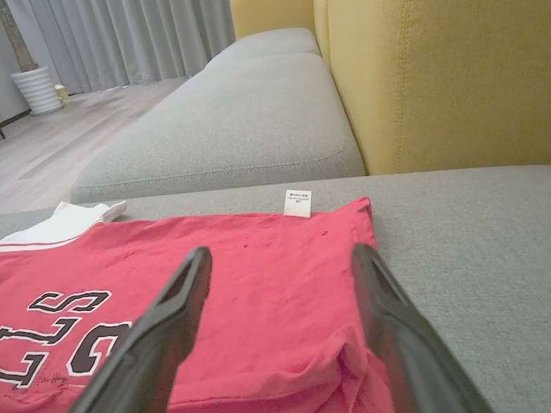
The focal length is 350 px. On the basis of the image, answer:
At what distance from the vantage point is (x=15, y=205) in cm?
146.6

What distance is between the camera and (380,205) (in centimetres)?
35.2

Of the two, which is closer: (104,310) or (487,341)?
(487,341)

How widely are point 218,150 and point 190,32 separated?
3336 millimetres

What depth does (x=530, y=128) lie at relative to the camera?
18.65 inches

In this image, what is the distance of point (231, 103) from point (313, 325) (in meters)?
0.691

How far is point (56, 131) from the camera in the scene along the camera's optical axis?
2.478 meters

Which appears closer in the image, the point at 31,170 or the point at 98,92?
the point at 31,170

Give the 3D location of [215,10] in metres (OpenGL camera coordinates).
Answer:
(-0.569, 1.863, -3.392)

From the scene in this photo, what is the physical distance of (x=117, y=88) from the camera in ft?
12.305

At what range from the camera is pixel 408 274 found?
25.6cm

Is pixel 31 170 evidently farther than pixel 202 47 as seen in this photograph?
No

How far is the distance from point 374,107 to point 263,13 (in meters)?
2.376

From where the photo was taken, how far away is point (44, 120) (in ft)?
9.494

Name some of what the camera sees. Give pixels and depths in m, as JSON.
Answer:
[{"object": "garment", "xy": [262, 284], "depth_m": 0.259}, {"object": "yellow backrest", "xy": [480, 53], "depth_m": 0.432}]

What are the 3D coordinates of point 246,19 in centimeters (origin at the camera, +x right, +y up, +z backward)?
(-21.3, 137.3, -262.3)

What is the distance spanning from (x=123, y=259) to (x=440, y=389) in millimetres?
304

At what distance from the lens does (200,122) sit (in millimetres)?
739
